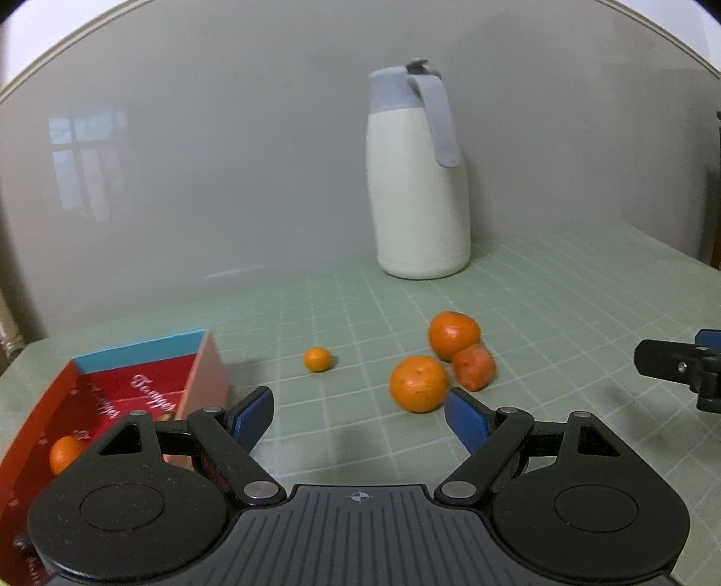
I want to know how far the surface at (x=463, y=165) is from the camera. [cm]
roughly 37.6 centimeters
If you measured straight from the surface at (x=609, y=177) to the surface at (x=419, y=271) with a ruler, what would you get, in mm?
roughly 511 millimeters
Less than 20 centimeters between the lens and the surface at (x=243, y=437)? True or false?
true
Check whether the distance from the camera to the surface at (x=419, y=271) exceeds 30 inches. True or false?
false
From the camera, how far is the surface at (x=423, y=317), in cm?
roughly 34.2 centimeters
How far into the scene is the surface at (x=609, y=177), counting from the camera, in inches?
roughly 20.3 inches
